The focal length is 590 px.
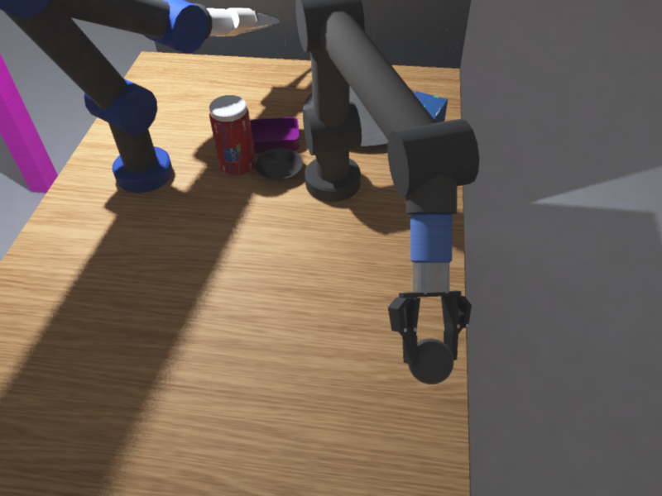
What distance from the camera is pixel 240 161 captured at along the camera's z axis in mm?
1159

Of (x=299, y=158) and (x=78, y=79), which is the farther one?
(x=299, y=158)

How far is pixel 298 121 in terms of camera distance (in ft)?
4.145

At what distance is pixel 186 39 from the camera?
42.05 inches

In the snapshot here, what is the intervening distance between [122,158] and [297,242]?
1.251 feet

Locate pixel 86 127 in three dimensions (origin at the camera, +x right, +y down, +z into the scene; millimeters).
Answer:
(-1012, -498, 2441)

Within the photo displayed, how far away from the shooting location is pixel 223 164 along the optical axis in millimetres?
1170

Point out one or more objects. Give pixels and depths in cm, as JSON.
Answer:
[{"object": "ball", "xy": [432, 361], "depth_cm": 70.9}, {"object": "jar", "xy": [232, 134], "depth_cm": 110.8}, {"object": "tray", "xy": [275, 134], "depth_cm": 127.4}, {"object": "bowl", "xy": [278, 164], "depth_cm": 120.5}]

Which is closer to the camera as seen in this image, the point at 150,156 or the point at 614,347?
the point at 150,156

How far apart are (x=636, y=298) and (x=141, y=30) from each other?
157.8 centimetres

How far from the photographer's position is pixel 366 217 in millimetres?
1102

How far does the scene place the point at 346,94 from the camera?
99.3cm

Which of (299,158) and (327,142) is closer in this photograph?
(327,142)

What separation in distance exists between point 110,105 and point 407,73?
2.366 ft

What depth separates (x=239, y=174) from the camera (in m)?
1.180

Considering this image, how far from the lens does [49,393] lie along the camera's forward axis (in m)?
0.868

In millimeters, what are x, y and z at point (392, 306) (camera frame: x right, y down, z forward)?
(74, 70, 711)

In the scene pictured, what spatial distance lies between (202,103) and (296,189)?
14.84 inches
